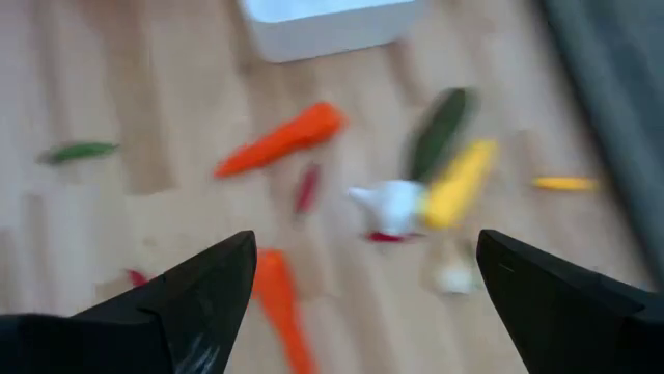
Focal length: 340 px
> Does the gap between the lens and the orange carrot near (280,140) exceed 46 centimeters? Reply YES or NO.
NO.
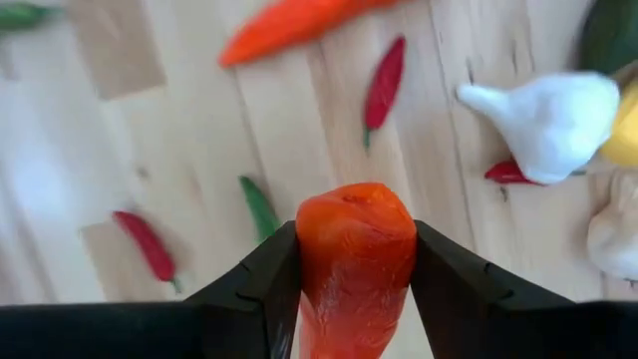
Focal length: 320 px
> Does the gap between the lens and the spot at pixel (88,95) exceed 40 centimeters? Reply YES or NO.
NO.
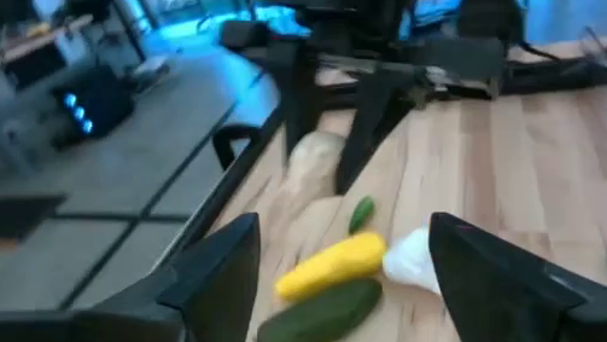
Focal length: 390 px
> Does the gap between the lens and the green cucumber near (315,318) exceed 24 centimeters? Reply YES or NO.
YES.
